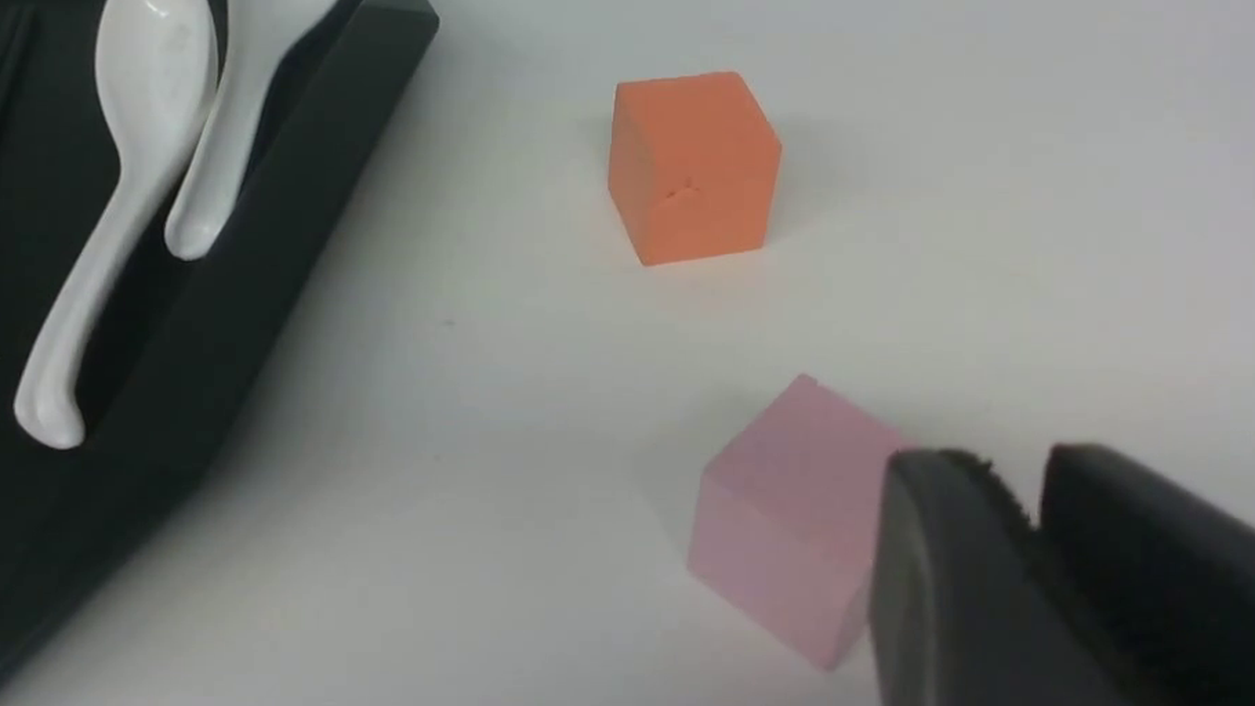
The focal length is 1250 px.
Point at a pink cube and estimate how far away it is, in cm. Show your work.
Location: (791, 520)
Endpoints: (745, 612), (868, 413)
Apparent size = sqrt((868 - 745)^2 + (612 - 413)^2) = 234 px
Real size ≈ 4.5 cm
Distance from the camera = focal length * real size / apparent size = 1250 * 4.5 / 234 = 24.0 cm
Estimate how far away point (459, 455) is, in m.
0.273
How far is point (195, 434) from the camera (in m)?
0.251
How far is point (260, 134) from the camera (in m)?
0.330
